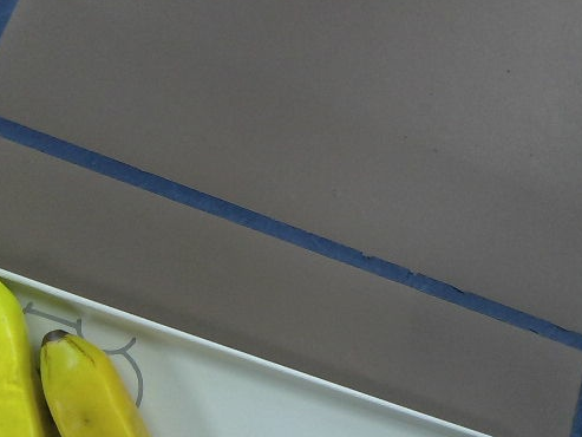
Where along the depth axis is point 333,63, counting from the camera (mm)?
337 mm from the camera.
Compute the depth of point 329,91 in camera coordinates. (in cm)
Maybe 33.4 cm.
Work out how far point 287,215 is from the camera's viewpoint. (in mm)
318 mm, roughly.
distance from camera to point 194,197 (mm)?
308 mm, roughly.
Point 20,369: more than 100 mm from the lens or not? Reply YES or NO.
YES
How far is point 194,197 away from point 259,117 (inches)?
That's roughly 2.4 in.
